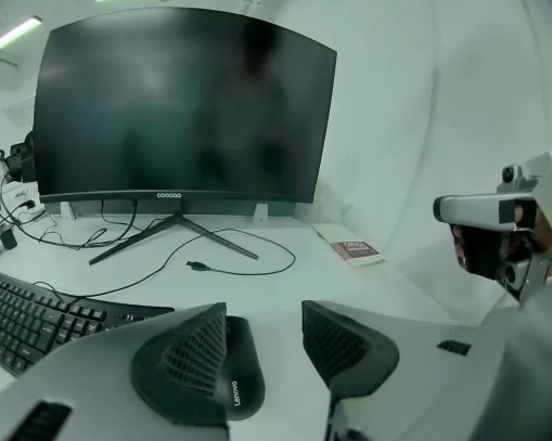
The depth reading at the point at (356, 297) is 276 millimeters.
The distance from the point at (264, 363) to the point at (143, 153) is 355 millimeters.
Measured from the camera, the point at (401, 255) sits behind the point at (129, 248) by 138 millimeters.
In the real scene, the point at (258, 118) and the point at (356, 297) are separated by 374 millimeters, point to point.
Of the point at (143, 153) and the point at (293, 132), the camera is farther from the point at (293, 132).
